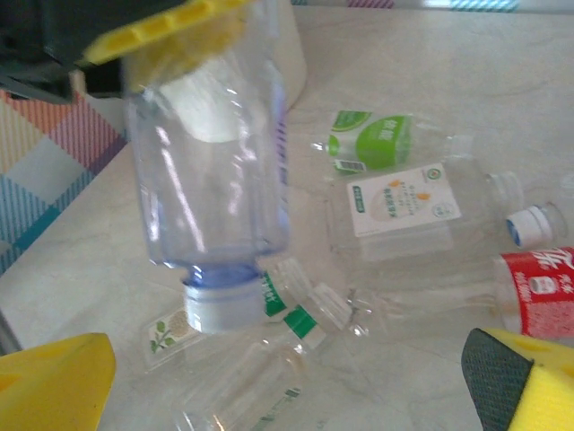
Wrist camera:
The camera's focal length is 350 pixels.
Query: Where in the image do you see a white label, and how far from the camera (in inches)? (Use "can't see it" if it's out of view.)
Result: [404, 206], 12.0 in
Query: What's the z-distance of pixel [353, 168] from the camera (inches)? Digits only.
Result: 15.1
